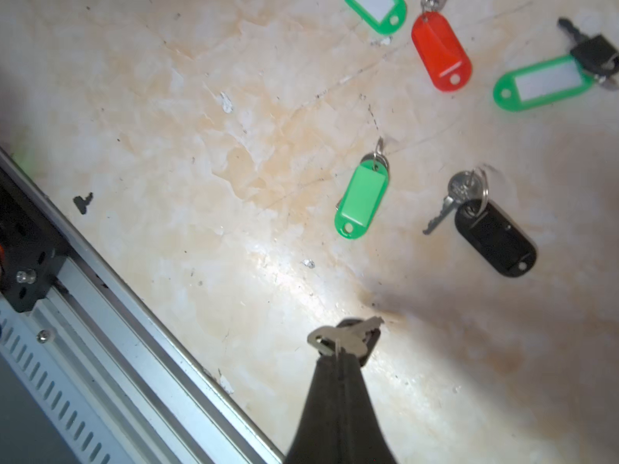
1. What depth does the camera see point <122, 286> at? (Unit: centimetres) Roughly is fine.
23 centimetres, roughly.
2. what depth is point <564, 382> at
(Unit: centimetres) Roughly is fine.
I'd estimate 13 centimetres.
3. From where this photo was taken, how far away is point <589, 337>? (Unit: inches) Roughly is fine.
The camera is 5 inches from point <589, 337>.
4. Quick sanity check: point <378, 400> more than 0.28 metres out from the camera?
no
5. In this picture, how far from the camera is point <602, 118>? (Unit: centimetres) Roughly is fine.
That's 12 centimetres.
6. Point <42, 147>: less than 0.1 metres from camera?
no
